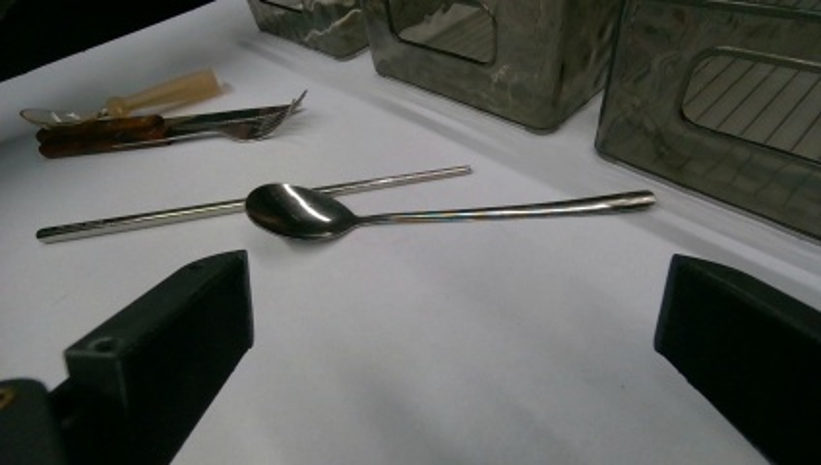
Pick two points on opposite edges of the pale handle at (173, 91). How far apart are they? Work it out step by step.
Physical span ≈ 8.3 cm
Endpoints: (106, 109), (217, 81)
Span in pixels = √((217 − 106)² + (109 − 81)²) = 114 px
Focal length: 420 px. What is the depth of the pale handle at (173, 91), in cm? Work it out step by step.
Distance = focal length × physical span / span in pixels = 420 × 8.3 / 114 = 30.6 cm
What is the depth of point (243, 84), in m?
0.34
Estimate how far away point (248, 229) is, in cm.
21.4
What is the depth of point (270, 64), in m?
0.35
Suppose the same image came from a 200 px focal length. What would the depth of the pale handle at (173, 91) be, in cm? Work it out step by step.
Distance = focal length × physical span / span in pixels = 200 × 8.3 / 114 = 14.6 cm
